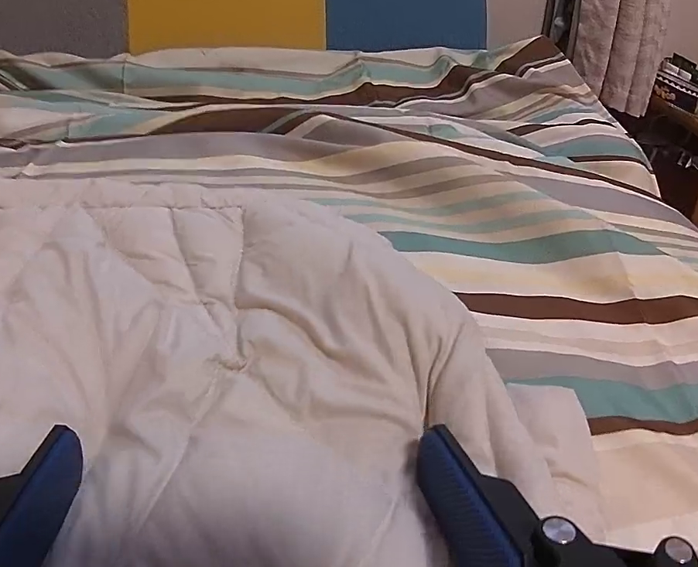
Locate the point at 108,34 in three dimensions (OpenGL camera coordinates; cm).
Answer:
(-41.9, 47.7, -72.4)

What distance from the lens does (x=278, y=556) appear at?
96mm

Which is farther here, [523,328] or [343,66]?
[343,66]

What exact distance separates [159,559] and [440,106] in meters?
0.79

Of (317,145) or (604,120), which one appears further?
(604,120)

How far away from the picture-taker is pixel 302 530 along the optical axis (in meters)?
0.10

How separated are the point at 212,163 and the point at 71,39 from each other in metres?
0.67

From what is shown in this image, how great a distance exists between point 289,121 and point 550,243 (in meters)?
0.22

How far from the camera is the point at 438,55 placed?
2.868 feet

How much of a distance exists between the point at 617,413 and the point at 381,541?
165 millimetres

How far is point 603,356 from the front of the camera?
23.7cm

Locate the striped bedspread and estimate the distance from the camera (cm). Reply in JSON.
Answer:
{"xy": [595, 271], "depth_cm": 28.3}

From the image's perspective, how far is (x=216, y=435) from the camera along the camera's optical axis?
121mm

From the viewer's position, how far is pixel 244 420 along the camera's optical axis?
0.13 meters

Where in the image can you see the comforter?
[91,292]

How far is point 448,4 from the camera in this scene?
880 mm

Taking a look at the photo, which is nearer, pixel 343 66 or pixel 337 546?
pixel 337 546

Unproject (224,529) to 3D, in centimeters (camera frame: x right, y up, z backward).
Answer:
(-2.7, -5.8, -10.0)

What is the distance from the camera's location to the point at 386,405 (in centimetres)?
13.6
